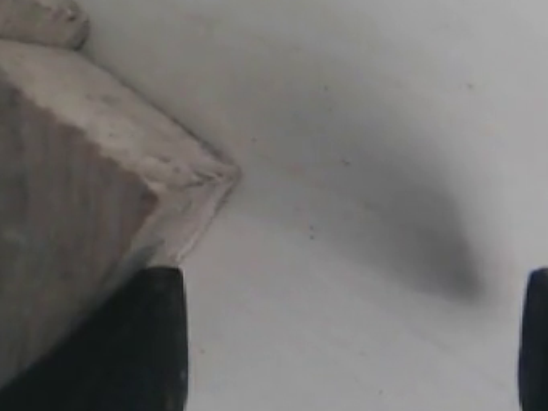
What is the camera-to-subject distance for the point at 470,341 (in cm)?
14.2

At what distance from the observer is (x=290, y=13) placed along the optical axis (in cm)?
14.2

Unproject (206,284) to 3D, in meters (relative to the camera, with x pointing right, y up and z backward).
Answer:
(-0.012, -0.014, -0.151)

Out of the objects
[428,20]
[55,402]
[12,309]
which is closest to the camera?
[55,402]

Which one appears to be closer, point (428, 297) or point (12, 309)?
point (12, 309)

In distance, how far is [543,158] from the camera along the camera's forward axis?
136 millimetres

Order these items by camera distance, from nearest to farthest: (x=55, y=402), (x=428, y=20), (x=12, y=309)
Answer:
1. (x=55, y=402)
2. (x=12, y=309)
3. (x=428, y=20)

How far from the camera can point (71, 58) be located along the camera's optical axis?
0.141 m

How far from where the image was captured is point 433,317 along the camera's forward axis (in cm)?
14.3

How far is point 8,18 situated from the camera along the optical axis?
12.1cm

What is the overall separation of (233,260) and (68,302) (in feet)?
0.160

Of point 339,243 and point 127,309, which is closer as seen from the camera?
point 127,309

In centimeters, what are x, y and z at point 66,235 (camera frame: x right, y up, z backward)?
(-2.5, -0.3, -10.3)

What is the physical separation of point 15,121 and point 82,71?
0.116ft

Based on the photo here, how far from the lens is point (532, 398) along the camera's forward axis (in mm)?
115

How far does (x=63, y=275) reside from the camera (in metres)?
0.104

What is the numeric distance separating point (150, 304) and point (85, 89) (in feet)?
0.128

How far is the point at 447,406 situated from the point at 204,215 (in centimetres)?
5.5

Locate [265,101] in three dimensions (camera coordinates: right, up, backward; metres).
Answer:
(-0.002, 0.019, -0.144)

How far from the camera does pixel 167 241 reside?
0.399ft

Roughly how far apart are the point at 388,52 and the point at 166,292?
59 mm

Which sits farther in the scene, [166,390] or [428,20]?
[428,20]
